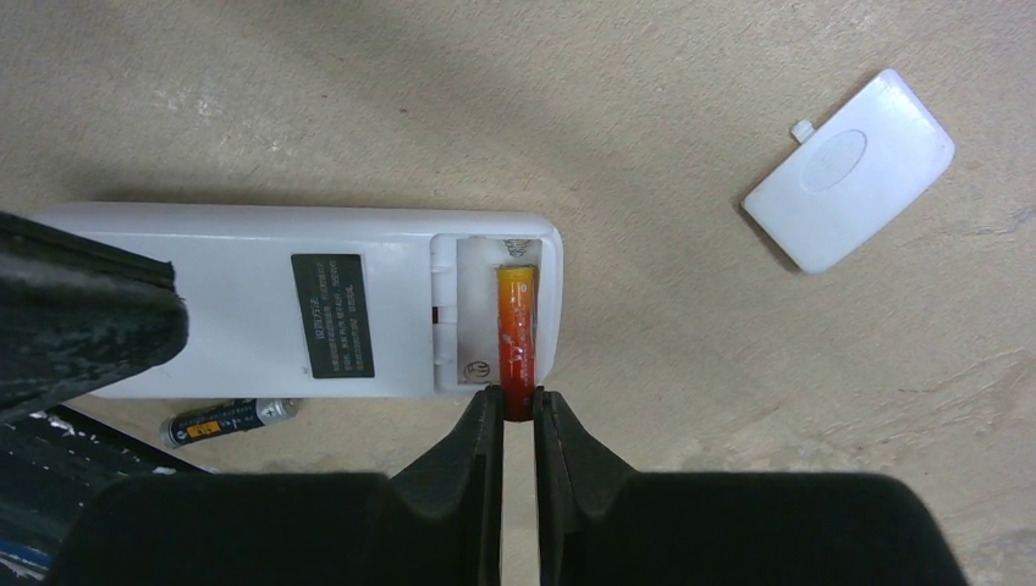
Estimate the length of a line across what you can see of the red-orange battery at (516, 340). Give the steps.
Actual size: about 4.3 cm
Endpoints: (516, 266), (516, 420)
Size in pixels = 420 - 266 = 154 px
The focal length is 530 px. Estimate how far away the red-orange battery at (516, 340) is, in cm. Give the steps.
Distance = focal length * actual size / size in pixels = 530 * 4.3 / 154 = 14.8 cm
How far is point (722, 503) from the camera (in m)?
0.033
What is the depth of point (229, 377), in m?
0.145
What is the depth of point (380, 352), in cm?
14.3
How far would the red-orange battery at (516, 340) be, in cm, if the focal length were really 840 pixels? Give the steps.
Distance = focal length * actual size / size in pixels = 840 * 4.3 / 154 = 23.5 cm
